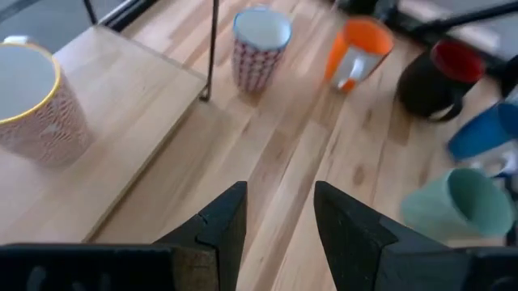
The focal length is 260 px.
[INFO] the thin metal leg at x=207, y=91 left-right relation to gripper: Left
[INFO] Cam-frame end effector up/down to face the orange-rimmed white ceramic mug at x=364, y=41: Up
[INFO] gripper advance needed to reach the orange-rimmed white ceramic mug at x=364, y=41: 380 millimeters
